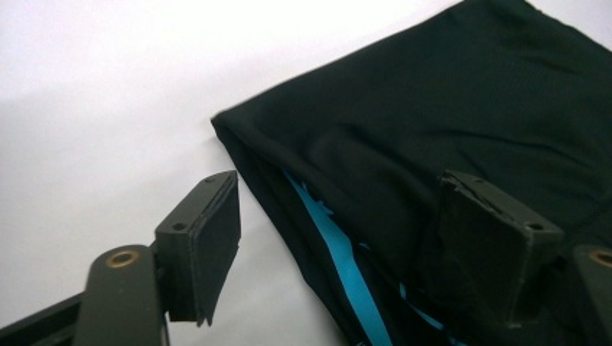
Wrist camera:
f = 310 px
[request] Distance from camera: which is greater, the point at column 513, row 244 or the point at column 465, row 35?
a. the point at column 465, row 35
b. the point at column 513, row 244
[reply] a
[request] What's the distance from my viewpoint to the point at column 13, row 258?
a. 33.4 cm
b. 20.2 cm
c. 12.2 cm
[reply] c
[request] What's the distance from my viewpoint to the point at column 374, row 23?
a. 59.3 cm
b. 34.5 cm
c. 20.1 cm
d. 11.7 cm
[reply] c
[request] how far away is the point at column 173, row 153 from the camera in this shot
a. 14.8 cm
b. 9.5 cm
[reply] a
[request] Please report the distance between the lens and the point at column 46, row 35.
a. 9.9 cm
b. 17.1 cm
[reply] b
